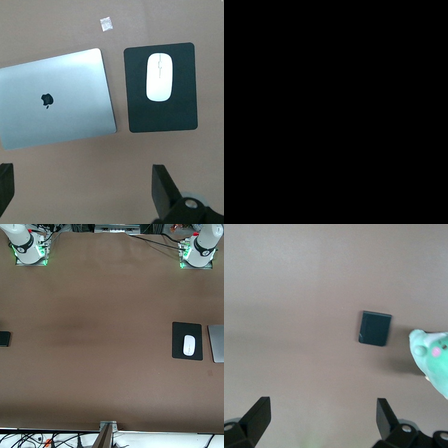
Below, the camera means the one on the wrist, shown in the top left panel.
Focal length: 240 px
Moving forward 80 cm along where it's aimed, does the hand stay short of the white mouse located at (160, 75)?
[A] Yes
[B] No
B
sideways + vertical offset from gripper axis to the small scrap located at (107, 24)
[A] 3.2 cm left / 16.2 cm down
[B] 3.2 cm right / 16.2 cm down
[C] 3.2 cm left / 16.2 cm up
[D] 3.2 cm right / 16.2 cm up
D
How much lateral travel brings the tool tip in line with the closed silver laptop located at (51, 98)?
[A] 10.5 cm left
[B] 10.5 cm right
A
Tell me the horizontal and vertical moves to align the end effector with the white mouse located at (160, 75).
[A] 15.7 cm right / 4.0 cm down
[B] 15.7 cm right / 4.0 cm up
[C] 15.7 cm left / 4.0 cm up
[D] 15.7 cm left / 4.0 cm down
B
